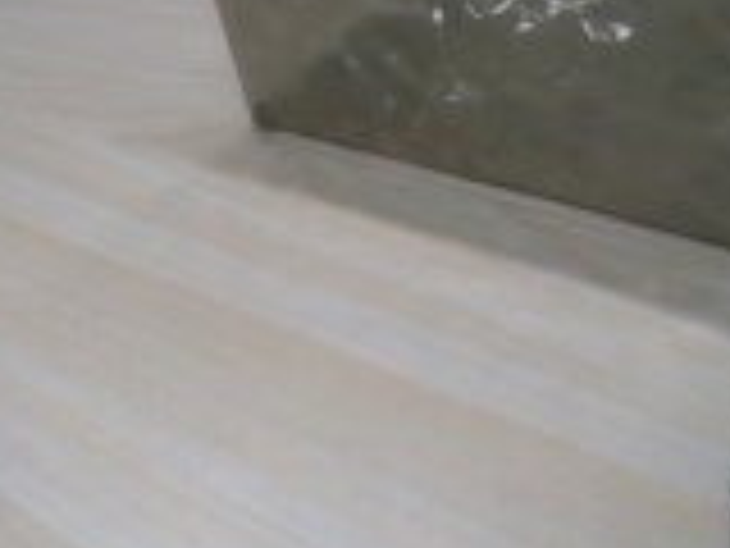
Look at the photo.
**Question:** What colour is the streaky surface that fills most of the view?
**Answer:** It is a pale beige with whitish-grey streaks.

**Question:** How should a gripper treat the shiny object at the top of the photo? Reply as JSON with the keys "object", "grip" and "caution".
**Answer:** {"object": "dark shiny object with a straight bottom edge", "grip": "gentle and even", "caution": "the glossy surface may be slippery, so close slowly and check the hold before lifting"}

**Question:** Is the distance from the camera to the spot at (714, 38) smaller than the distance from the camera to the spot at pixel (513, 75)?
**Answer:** Yes

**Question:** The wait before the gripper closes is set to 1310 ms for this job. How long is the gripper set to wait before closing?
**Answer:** The gripper is set to wait 1310 ms before closing.

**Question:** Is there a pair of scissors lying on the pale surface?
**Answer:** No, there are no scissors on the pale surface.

